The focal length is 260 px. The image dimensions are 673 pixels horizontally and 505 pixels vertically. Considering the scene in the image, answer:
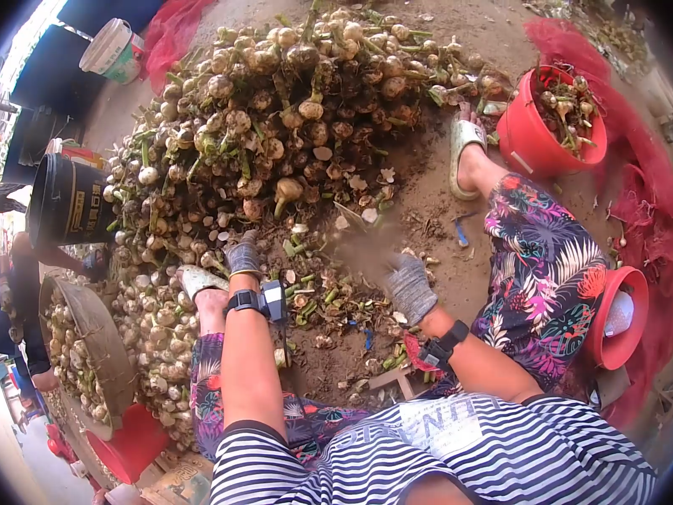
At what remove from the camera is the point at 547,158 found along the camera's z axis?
0.418 metres

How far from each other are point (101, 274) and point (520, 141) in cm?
158.6

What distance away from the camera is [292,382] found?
2.271 ft

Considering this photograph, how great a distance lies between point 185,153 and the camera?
1.884 ft

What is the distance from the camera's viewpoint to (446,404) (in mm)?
253

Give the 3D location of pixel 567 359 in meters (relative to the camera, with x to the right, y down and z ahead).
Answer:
(0.310, 0.139, 0.220)

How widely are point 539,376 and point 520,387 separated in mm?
41

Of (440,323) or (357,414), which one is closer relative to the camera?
(440,323)

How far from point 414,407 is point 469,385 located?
0.276 ft

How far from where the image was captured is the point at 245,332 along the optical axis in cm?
35.6

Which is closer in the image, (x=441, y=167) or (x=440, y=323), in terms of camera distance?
(x=440, y=323)

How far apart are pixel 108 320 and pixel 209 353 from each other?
44.3 centimetres

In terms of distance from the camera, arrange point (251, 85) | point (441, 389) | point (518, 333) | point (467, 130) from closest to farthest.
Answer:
point (518, 333), point (441, 389), point (251, 85), point (467, 130)

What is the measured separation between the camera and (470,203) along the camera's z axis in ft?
1.965

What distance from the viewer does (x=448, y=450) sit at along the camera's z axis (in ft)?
0.593

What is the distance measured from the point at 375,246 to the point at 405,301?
0.304 m

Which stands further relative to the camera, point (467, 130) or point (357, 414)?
point (467, 130)

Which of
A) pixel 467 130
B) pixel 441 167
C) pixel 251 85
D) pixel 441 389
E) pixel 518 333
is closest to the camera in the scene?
pixel 518 333

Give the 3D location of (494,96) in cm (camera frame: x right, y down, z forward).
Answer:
(46.2, -46.2, 55.4)

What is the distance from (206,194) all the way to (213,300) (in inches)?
11.96

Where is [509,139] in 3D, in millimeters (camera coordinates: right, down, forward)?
(422, -279, 486)

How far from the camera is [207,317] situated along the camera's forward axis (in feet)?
1.933

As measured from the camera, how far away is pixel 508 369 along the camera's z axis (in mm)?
259
